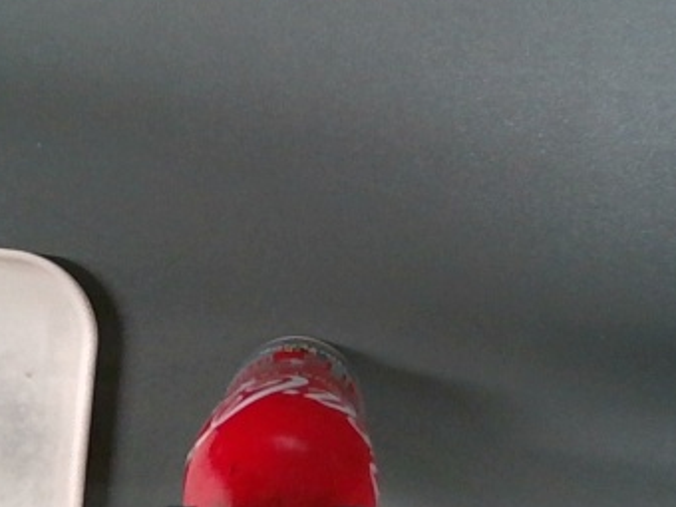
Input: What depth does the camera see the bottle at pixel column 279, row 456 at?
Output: 17.1 centimeters.
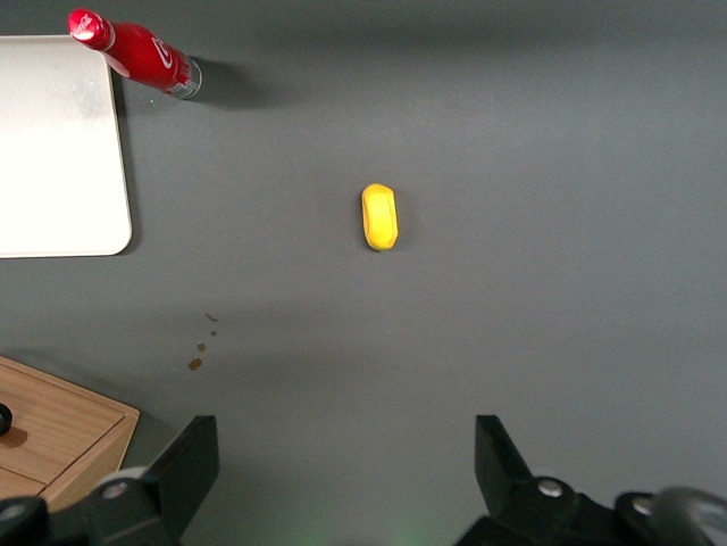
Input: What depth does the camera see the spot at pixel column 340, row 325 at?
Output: 60.7 centimeters.
